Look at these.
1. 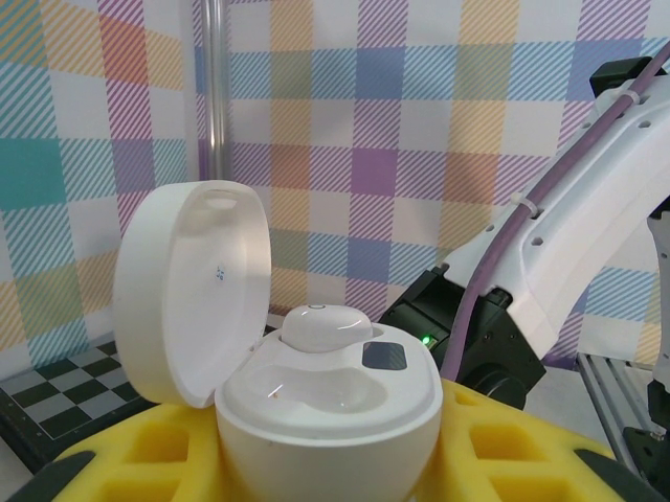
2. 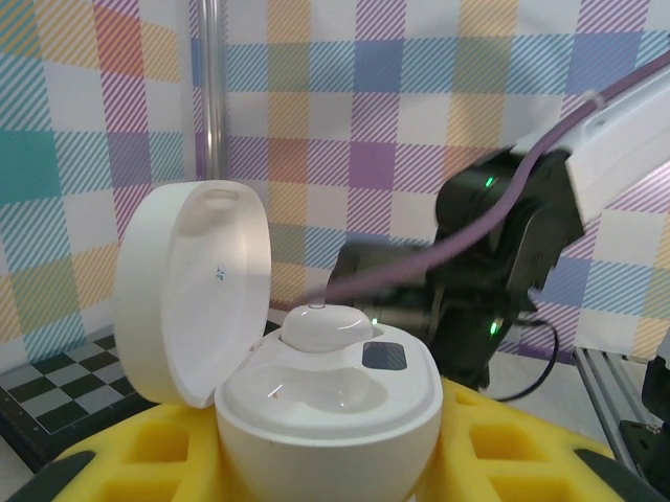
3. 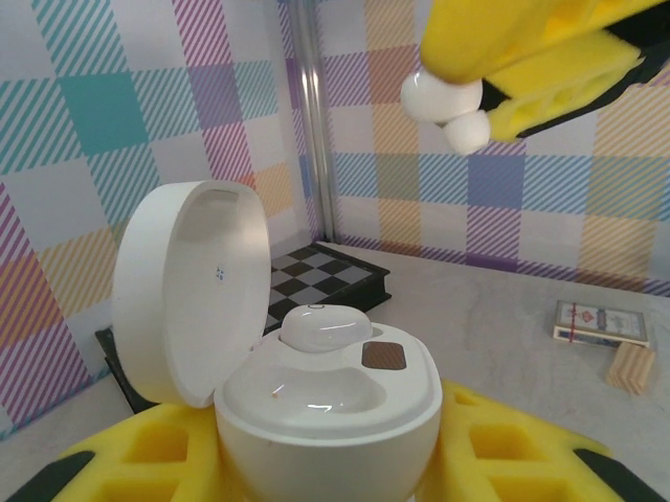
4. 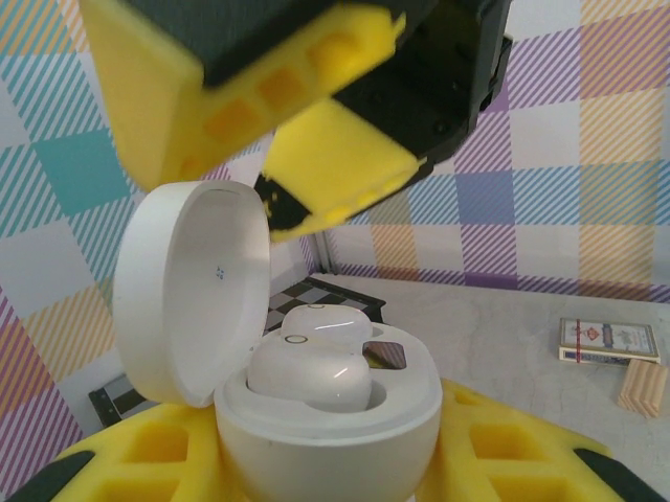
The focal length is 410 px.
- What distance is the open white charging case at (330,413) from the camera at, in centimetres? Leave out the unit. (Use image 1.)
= 5.8
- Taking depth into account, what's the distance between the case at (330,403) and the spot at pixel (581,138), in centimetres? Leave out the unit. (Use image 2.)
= 25.9
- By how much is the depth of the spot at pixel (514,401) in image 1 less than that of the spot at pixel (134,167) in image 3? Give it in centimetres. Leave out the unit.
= 34.3
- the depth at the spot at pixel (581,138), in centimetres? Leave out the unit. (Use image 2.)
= 25.0
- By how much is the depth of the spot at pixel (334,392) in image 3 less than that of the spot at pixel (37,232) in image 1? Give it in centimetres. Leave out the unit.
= 48.2
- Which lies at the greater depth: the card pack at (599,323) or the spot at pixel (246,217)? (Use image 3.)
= card pack at (599,323)
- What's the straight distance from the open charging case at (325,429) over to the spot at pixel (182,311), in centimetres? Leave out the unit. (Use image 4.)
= 3.3
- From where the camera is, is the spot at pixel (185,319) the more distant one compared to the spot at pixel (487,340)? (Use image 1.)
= no
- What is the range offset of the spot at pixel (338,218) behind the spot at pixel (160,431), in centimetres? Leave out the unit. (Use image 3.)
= 81.6
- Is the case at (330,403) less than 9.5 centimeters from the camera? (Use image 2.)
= yes
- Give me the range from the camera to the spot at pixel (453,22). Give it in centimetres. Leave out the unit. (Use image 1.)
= 68.0
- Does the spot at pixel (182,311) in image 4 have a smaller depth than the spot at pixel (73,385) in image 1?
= yes
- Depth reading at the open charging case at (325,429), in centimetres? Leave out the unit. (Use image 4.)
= 5.4
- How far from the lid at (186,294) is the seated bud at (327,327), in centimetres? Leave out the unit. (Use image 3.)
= 2.8
